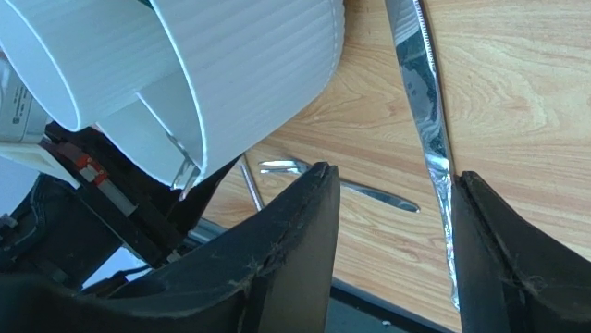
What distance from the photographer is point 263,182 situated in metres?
0.463

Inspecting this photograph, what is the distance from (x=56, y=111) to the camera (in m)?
0.279

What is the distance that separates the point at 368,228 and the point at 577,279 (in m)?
0.305

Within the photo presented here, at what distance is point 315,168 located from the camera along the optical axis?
0.140 meters

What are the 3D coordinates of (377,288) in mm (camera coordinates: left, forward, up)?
(-58, 418, -83)

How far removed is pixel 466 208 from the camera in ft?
0.358

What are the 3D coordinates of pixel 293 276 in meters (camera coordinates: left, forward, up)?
(0.000, 0.091, -0.016)

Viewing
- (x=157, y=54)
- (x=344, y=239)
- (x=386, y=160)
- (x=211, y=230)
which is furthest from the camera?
(x=211, y=230)

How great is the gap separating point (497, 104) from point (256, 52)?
0.326 ft

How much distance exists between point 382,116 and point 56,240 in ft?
0.645

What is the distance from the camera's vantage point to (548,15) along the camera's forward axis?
19.4 cm

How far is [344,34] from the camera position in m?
0.287

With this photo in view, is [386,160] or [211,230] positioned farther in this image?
[211,230]

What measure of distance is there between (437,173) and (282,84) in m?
0.093

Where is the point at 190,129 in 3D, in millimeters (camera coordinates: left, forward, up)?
(42, 256, 16)

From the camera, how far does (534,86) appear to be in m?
0.216

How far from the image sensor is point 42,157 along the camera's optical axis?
13.30 inches

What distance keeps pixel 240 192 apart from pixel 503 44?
0.328 m

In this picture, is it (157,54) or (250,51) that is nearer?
(250,51)

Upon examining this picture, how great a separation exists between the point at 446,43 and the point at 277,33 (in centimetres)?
7.0

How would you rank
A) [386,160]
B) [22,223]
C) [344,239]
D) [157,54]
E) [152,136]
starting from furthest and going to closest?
1. [344,239]
2. [22,223]
3. [386,160]
4. [152,136]
5. [157,54]

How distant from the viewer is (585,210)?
9.10 inches

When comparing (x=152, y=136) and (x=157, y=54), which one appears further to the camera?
(x=152, y=136)
